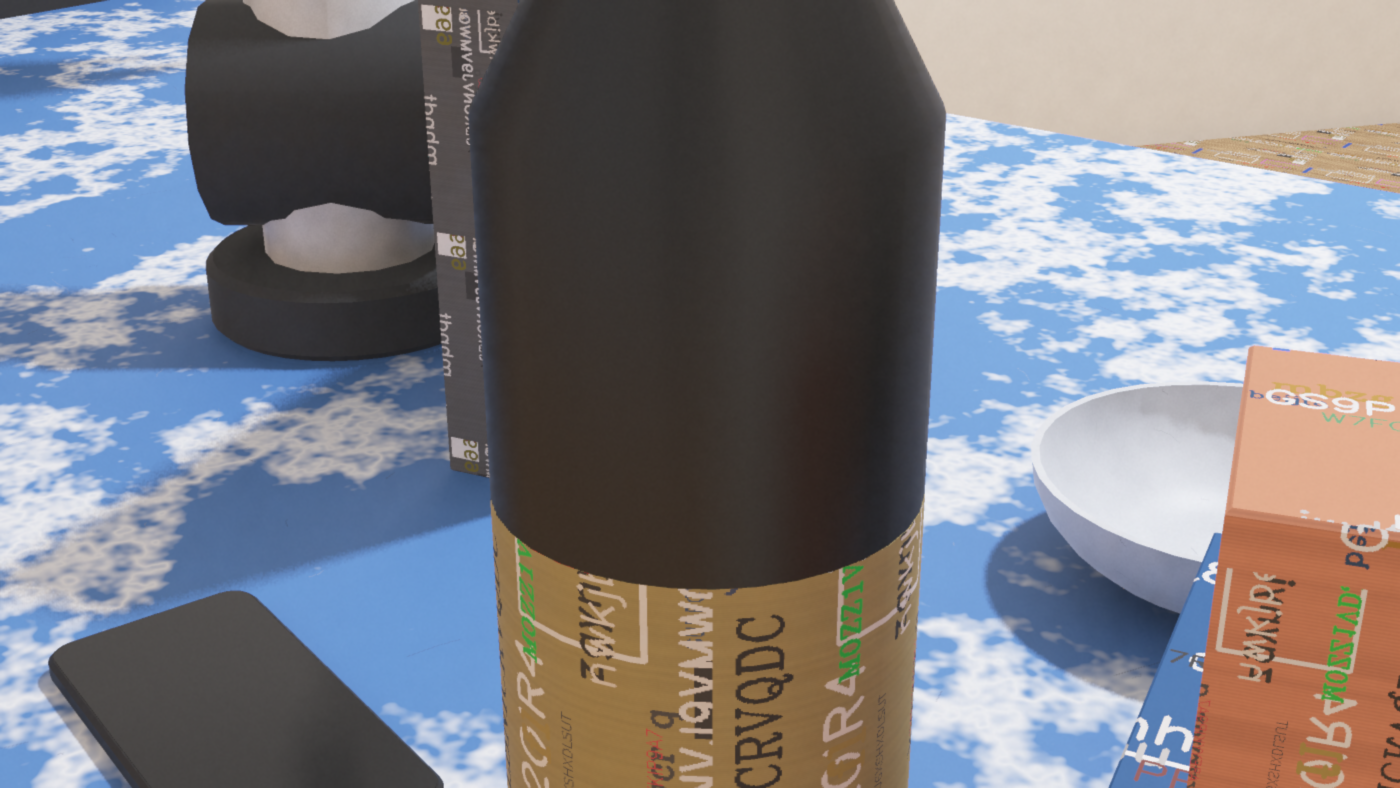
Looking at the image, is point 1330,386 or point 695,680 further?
point 695,680

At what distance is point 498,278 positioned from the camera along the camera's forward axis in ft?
0.991

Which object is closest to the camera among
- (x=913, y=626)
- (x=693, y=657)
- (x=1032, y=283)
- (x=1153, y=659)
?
(x=693, y=657)

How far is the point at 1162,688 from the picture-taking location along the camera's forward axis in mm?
431

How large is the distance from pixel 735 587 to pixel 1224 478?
1.339 ft

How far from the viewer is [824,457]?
0.981 ft

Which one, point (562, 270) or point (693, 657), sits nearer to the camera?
point (562, 270)

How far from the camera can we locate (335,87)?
2.519ft

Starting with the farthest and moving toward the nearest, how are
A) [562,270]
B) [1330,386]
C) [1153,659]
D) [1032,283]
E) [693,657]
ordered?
[1032,283]
[1153,659]
[693,657]
[562,270]
[1330,386]

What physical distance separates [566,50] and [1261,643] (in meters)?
0.145

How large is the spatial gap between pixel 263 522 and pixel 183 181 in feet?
1.588

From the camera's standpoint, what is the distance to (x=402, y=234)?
81.9 cm

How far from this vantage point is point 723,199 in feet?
0.901

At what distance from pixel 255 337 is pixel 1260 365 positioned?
62.4cm

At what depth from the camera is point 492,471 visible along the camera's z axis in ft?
1.079

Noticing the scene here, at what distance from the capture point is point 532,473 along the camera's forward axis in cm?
31.0

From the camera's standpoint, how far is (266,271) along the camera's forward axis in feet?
2.672

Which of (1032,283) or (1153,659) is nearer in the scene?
(1153,659)

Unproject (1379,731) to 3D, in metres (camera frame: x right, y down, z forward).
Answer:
(0.087, 0.043, 0.217)

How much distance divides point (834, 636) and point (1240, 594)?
0.111 meters

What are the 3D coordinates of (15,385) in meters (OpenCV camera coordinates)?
(-0.315, -0.004, 0.777)

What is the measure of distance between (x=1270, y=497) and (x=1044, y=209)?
82.1 cm

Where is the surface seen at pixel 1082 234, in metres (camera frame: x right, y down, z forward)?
(0.220, -0.092, 0.972)
